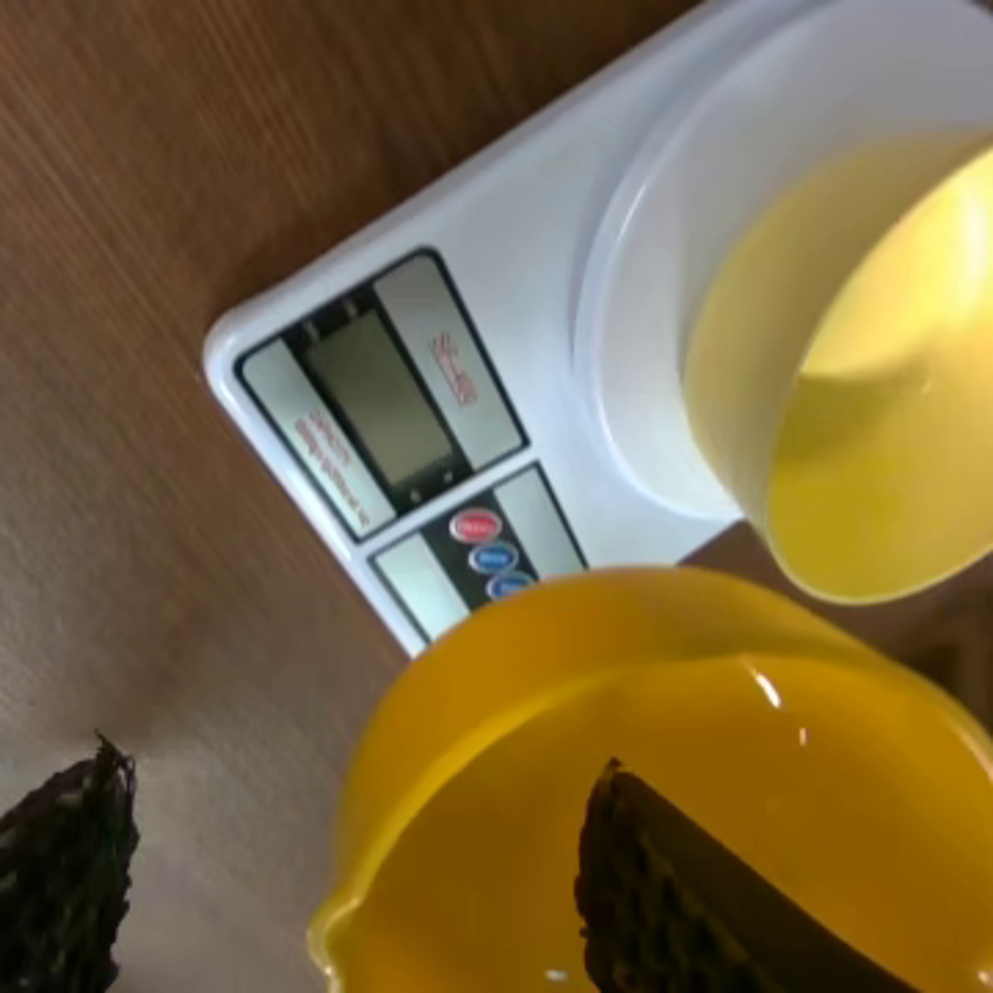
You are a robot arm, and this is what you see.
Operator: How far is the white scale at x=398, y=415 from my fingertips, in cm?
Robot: Approx. 15cm
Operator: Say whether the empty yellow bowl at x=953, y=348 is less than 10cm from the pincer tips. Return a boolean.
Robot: False
